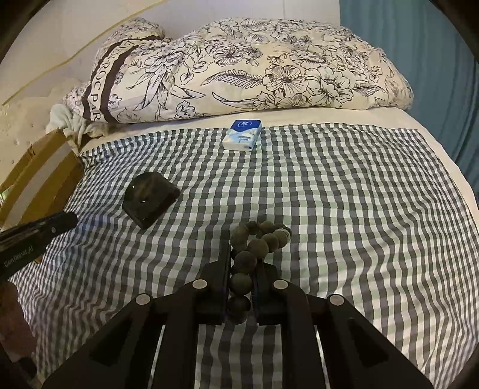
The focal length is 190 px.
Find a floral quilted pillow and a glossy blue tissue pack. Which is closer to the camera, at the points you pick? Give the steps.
Floral quilted pillow: at (232, 65), depth ≈ 33.2 cm
Glossy blue tissue pack: at (242, 135), depth ≈ 29.9 cm
Compare the depths: 29.9 < 33.2
Closer: glossy blue tissue pack
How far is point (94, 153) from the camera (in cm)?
34.0
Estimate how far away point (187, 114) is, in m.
0.387
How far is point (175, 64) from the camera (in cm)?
33.4
